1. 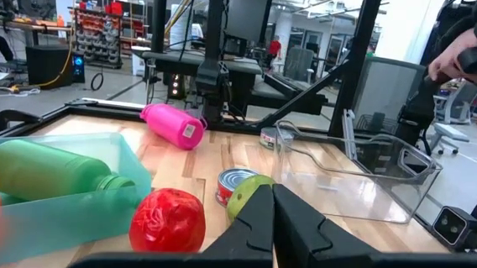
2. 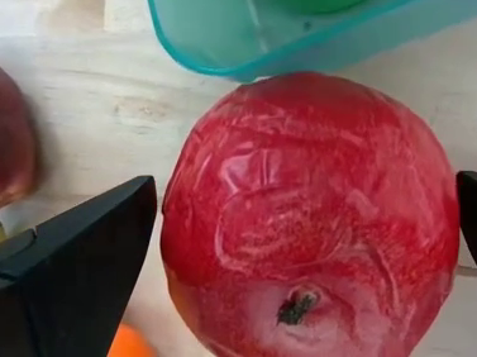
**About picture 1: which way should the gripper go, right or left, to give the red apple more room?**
right

